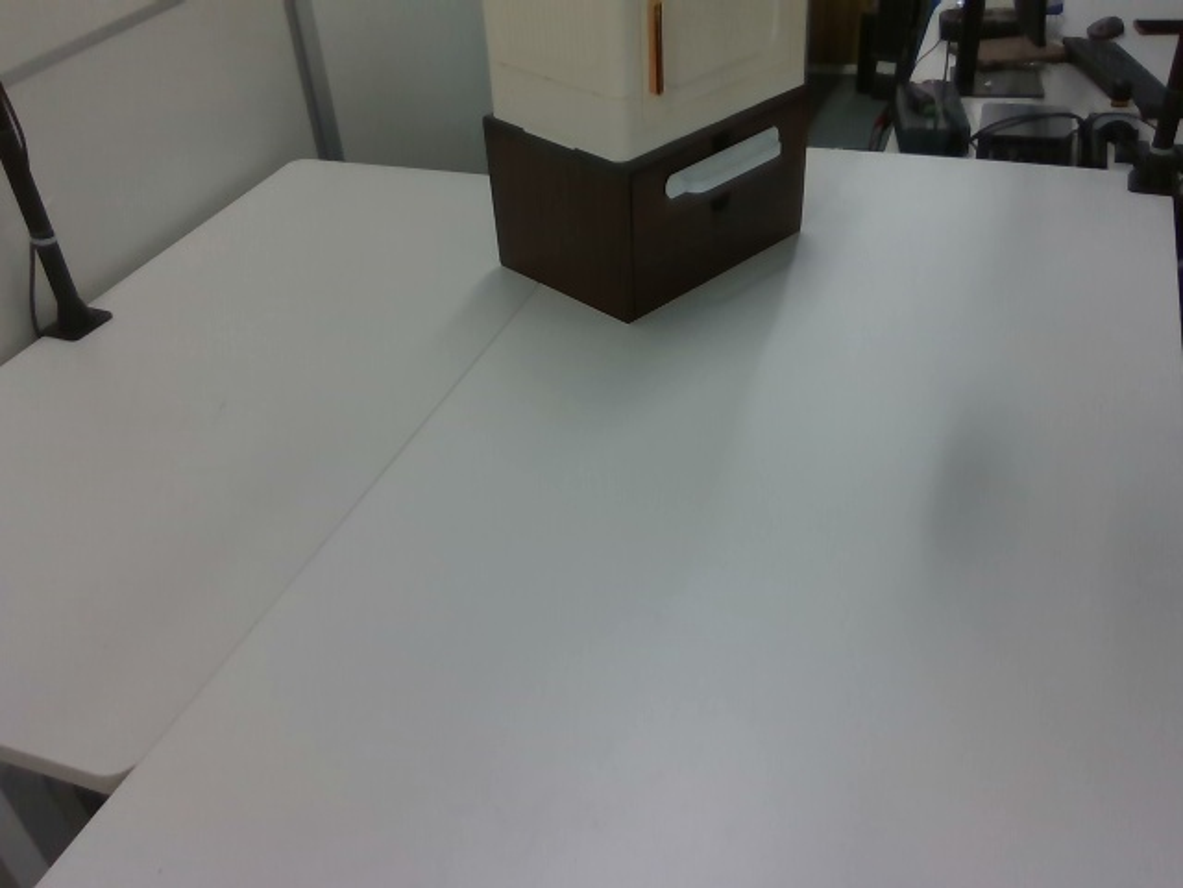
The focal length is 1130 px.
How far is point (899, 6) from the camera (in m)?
0.952
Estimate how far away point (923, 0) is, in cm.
98.5
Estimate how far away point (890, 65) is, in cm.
99.3
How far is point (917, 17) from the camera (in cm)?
98.5
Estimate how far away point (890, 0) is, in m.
0.955
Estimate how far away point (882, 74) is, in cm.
100.0
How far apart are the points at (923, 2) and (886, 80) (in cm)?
7.0
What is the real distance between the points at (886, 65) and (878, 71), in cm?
0.8
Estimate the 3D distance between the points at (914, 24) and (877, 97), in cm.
6.6
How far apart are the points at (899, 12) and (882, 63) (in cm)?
5.0
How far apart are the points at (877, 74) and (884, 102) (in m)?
0.026
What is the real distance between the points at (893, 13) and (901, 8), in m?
0.009
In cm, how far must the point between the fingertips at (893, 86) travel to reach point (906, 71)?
4.3
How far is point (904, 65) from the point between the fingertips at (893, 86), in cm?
4.4
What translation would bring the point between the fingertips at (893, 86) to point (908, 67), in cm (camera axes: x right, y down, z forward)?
2.2, -2.6, 2.7
